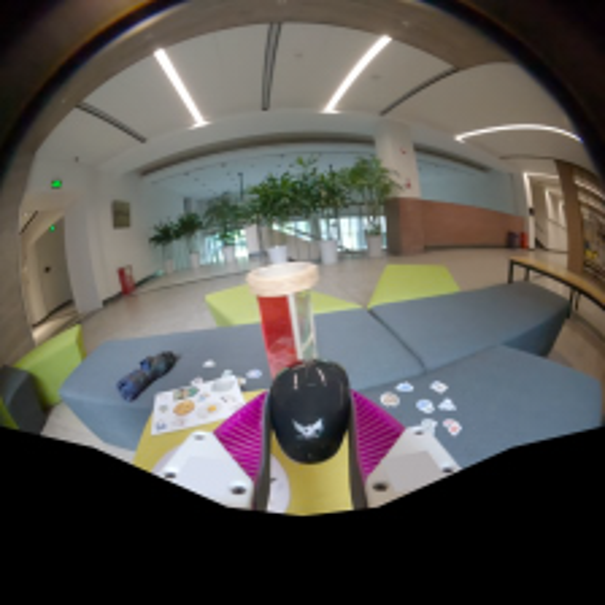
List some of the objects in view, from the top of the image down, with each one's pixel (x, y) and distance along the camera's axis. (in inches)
1. green potted plant: [368, 179], 148.0 in
2. green potted plant: [225, 214], 216.6 in
3. green potted plant: [187, 228], 218.3 in
4. green potted plant: [166, 233], 215.8 in
5. yellow-green ottoman: [398, 282], 50.3 in
6. yellow-green ottoman: [233, 306], 46.1 in
7. small sticker: [438, 387], 17.5 in
8. small sticker: [390, 398], 17.7 in
9. sticker sheet: [198, 403], 16.9 in
10. small sticker: [425, 406], 15.8 in
11. small sticker: [449, 425], 13.2 in
12. small sticker: [430, 425], 13.9 in

